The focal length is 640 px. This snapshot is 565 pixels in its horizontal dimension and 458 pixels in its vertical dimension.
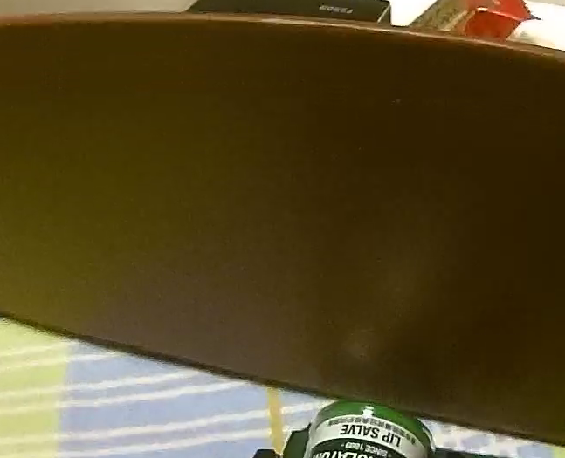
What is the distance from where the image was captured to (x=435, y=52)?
0.096m

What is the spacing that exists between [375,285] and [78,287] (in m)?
0.097

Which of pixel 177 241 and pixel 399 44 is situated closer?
pixel 399 44

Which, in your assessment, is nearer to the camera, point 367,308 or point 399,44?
point 399,44

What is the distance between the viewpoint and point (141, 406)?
205mm

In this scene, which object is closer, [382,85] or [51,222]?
[382,85]

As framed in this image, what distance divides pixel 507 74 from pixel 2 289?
7.25 inches

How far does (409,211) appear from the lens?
4.88 inches

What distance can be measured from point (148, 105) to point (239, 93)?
0.82 inches

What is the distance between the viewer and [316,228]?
0.137m

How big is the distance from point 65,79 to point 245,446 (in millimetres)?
119

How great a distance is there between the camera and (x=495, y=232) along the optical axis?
0.120m

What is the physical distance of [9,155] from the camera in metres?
0.153

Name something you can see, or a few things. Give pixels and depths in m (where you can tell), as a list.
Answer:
- red packet (478, 9): 0.264 m
- dark carton (291, 6)

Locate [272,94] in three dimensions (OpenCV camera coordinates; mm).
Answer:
(-2, -24, 113)

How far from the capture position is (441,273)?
134mm

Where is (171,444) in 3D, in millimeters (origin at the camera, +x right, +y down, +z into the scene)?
(-36, 66, 194)

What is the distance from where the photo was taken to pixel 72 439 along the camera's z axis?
7.86 inches
